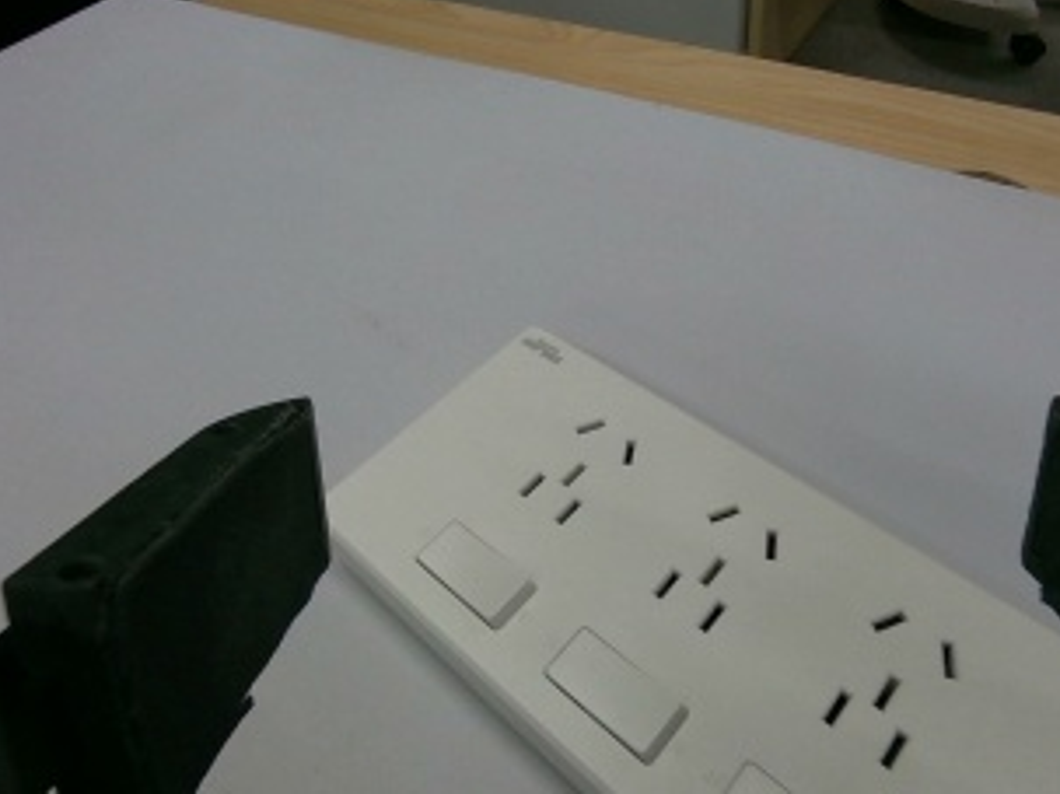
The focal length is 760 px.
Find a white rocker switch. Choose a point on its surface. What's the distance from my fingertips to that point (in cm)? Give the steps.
Where the fingertips would meet: at (667, 418), depth ≈ 11.2 cm
White rocker switch: at (620, 697), depth ≈ 15.8 cm
Ahead = object depth - fingertip depth = 15.8 - 11.2 = 4.6 cm
Right of the fingertips ≈ -0.6 cm
Down from the fingertips ≈ 6.1 cm
Straight-line distance = sqrt(ahead^2 + right^2 + down^2) = sqrt(4.6^2 + (-0.6)^2 + 6.1^2) = 7.7 cm
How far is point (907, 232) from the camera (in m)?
0.285
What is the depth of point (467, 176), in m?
0.332
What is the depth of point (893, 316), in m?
0.258
